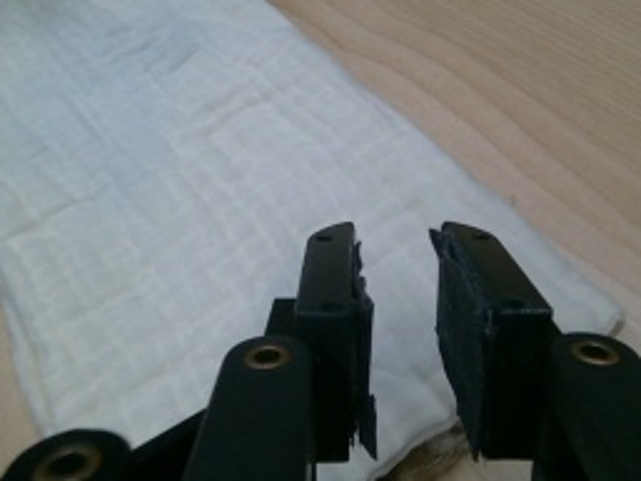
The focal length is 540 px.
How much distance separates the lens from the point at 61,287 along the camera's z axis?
6.91 inches

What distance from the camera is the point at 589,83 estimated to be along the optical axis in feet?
0.613

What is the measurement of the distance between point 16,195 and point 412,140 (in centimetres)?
14.2

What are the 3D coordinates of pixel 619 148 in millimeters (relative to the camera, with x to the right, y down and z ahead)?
(98, -30, 171)

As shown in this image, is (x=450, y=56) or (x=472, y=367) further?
(x=450, y=56)

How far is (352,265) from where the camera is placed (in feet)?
0.291

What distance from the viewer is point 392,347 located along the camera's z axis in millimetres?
149

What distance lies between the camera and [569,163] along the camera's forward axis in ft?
0.562

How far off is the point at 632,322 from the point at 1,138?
229 millimetres

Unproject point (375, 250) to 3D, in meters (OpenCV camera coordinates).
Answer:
(0.017, 0.003, 0.165)

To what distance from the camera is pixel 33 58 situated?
23.7 centimetres

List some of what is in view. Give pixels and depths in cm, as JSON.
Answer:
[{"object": "cloth", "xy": [160, 155], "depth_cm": 19.8}]

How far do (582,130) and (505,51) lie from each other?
4.6 cm

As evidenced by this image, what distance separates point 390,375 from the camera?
14.5cm

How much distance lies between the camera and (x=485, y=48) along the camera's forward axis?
0.203m

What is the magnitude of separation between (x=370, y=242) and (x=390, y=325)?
0.090 feet

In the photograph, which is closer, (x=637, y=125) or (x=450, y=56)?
(x=637, y=125)

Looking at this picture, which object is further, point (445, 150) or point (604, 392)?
point (445, 150)
